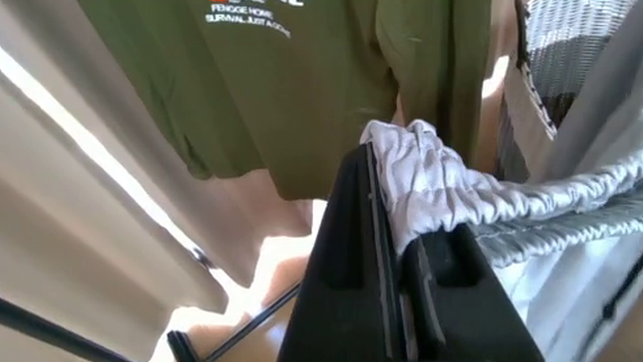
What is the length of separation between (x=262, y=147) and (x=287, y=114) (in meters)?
0.081

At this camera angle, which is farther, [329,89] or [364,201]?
[329,89]

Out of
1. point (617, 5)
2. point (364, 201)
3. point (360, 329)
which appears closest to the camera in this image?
point (360, 329)

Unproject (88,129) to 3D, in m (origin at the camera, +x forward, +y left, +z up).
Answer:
(0.578, 0.302, 0.068)

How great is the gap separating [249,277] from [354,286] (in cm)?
99.0

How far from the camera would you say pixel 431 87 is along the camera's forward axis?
0.396 m

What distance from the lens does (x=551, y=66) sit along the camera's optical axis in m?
0.951

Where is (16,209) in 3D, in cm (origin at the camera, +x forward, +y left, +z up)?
(64.4, 43.6, -4.0)

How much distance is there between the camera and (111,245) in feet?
2.540

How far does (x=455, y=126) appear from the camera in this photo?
44.4 cm

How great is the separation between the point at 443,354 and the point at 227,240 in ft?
2.858

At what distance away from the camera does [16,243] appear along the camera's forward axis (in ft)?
2.159

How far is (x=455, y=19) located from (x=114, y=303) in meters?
0.811

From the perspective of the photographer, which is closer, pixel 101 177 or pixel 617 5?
pixel 101 177

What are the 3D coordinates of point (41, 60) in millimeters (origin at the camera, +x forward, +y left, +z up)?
(492, 308, 132)

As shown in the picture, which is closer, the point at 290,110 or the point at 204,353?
the point at 290,110

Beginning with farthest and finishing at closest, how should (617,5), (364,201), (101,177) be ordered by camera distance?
(617,5) > (101,177) > (364,201)

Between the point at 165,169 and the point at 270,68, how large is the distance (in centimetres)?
30.7

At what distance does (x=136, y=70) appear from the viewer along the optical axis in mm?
541

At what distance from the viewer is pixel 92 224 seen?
716 mm

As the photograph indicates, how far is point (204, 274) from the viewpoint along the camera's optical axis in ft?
3.043

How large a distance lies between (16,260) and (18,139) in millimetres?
219

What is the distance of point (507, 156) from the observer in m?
0.858
